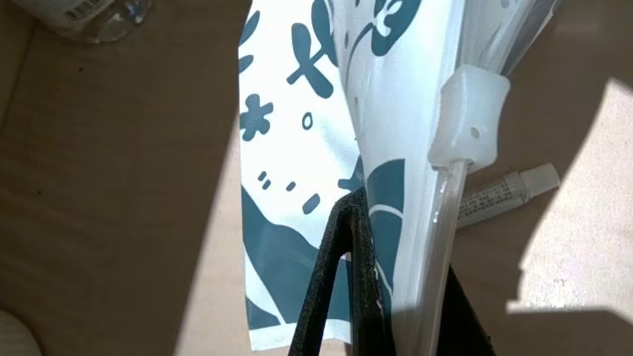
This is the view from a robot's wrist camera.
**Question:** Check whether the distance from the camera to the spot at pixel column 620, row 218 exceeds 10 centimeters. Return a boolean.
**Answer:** true

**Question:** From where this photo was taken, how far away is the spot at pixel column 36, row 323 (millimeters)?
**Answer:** It's roughly 273 millimeters from the lens.

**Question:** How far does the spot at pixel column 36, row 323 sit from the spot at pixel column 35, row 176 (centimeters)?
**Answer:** Best guess: 8.0 centimeters.

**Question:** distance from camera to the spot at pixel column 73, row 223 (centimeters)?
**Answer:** Looks like 28.3 centimeters.

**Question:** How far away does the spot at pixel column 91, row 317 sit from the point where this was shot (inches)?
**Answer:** The spot at pixel column 91, row 317 sits about 10.4 inches away.

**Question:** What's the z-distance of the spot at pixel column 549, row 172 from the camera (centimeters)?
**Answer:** Looks like 20.6 centimeters.

